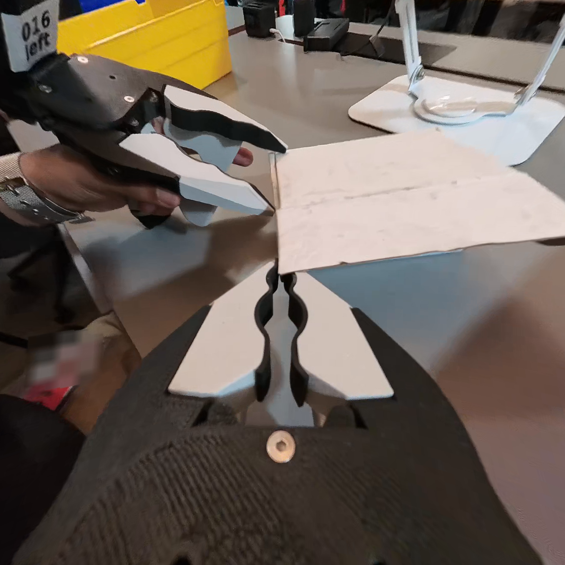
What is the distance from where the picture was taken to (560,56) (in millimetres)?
368

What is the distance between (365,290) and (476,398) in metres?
0.10

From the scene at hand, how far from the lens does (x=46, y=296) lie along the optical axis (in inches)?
45.38

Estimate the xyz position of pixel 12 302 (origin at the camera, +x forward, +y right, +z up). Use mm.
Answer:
(1155, -1314, -100)

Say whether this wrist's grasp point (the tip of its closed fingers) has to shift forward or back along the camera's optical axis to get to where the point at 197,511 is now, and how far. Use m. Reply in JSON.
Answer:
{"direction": "back", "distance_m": 0.111}

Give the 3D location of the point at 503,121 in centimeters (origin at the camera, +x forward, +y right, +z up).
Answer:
(28.9, 26.9, 19.7)

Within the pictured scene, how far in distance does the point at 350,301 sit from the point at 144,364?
0.497 ft

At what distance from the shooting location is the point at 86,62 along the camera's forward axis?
0.520 feet

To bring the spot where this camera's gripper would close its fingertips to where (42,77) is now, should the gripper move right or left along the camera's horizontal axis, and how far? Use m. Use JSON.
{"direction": "left", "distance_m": 0.144}

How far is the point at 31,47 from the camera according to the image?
5.22 inches

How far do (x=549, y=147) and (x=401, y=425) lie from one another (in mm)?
380

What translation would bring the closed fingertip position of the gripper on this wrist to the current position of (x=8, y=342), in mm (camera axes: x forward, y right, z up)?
(659, -937, -219)

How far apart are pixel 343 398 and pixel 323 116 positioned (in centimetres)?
40.0

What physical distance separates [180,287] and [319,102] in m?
0.36

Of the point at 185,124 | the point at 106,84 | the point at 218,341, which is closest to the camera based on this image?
the point at 218,341

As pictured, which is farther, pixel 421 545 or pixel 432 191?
pixel 432 191

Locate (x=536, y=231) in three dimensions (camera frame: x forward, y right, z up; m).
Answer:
(0.115, 0.123, 0.025)

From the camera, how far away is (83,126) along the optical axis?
14.1 centimetres

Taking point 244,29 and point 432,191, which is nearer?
point 432,191

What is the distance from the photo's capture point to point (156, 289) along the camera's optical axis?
0.21m

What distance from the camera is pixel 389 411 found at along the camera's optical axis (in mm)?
60

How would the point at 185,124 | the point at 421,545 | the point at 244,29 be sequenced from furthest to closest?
the point at 244,29 > the point at 185,124 > the point at 421,545

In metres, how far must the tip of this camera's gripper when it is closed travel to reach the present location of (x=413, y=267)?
0.12

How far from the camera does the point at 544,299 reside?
17.2cm

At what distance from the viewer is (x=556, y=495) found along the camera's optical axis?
119mm

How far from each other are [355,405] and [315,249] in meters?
0.08

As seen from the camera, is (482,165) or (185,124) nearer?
(482,165)
